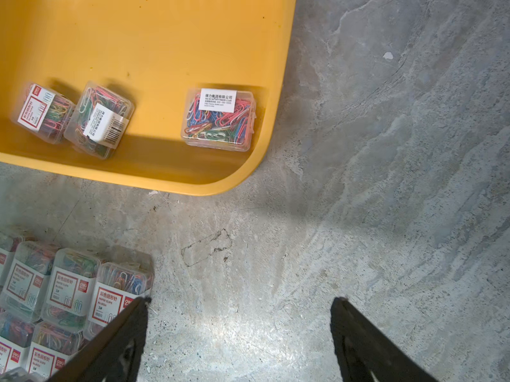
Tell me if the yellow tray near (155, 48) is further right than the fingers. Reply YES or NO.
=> NO.
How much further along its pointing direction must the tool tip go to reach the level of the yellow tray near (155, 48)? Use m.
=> That'd be 0.237 m.
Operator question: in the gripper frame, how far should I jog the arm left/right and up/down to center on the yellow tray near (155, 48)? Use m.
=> Move the gripper 0.099 m to the left and 0.114 m up.
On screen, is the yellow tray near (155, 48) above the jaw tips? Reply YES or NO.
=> YES.
